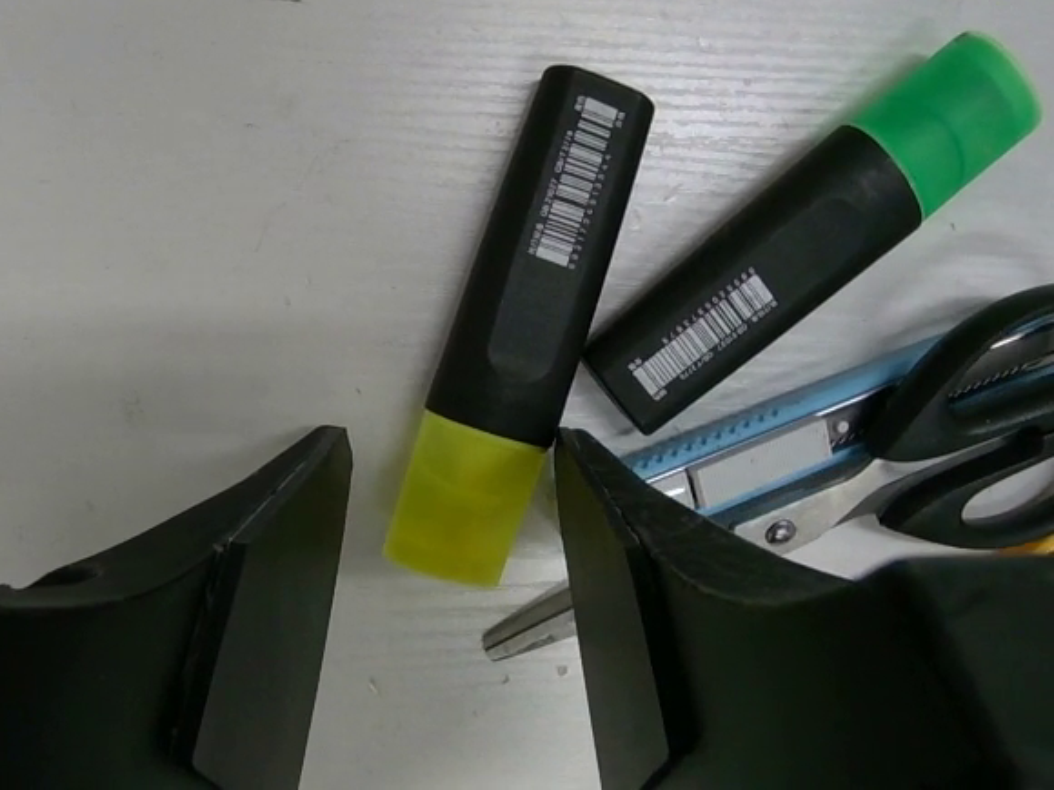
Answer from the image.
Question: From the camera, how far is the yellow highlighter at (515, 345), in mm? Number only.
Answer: 139

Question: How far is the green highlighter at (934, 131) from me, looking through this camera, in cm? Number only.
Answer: 14.1

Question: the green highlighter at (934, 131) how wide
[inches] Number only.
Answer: 1.0

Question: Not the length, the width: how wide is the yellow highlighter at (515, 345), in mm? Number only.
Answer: 26

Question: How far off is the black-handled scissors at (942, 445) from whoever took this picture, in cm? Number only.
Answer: 15.1

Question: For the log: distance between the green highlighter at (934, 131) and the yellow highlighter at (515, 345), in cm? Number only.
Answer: 9.4

